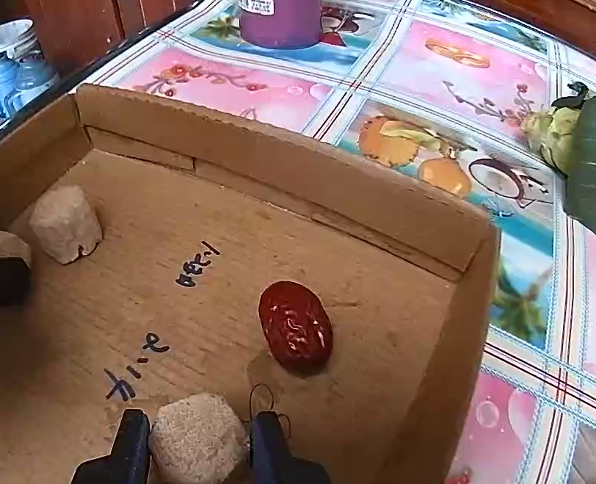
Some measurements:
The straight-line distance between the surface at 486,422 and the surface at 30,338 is 17.1 centimetres.
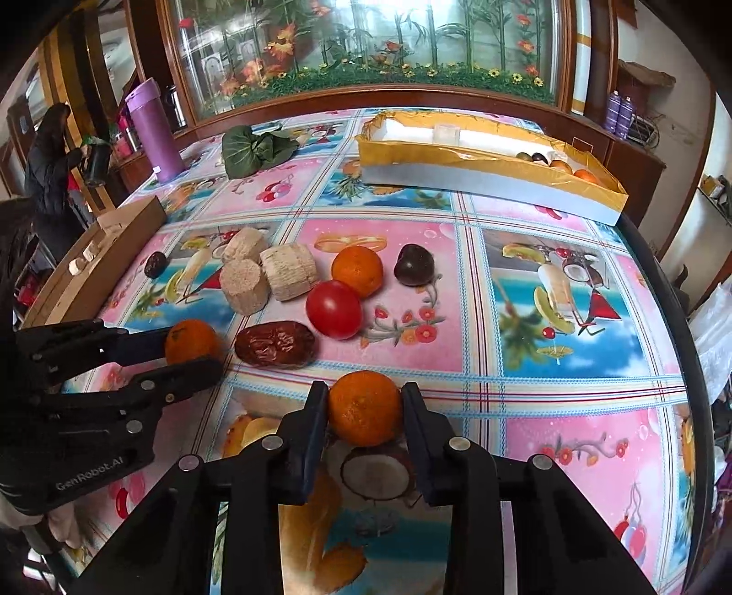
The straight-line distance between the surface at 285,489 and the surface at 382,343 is 10.0 centimetres.
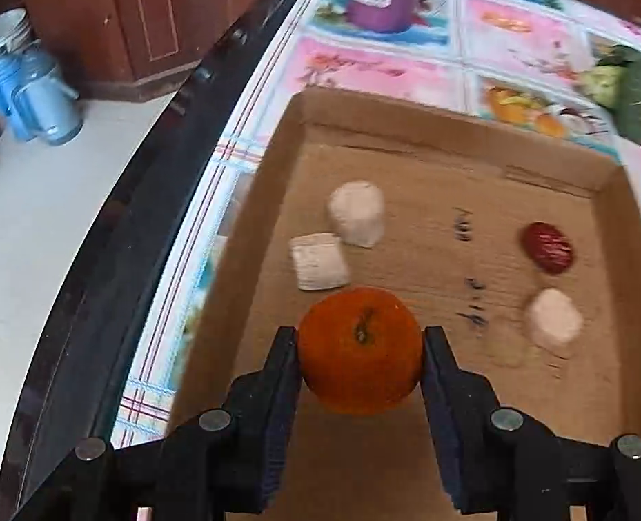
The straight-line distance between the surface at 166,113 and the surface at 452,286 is 22.1 centimetres.
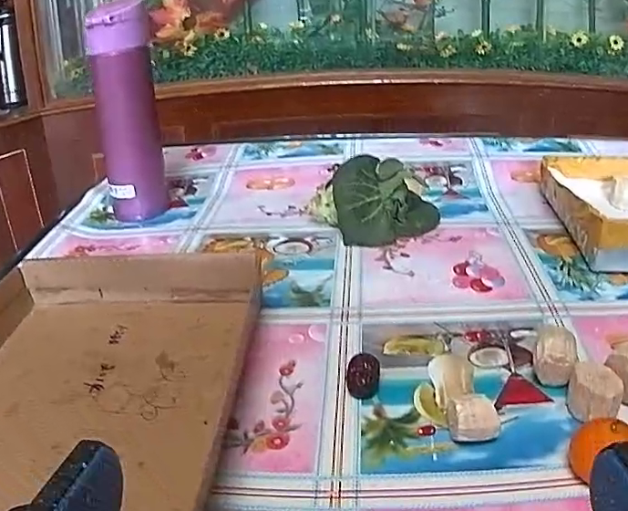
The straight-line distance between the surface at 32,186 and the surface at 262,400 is 141.2 centimetres.
